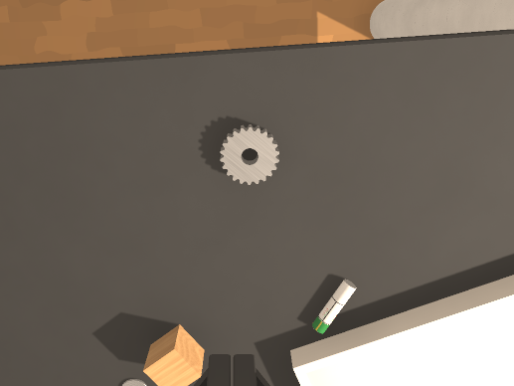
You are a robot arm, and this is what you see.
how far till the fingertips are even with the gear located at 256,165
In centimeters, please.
Around 18.2cm
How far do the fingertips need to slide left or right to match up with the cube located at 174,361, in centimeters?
Left by 4.2cm
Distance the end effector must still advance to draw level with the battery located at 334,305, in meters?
Around 0.184m
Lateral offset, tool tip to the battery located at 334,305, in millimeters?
Right by 74mm
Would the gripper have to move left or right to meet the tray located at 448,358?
Right
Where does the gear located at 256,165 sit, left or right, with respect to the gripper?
Right
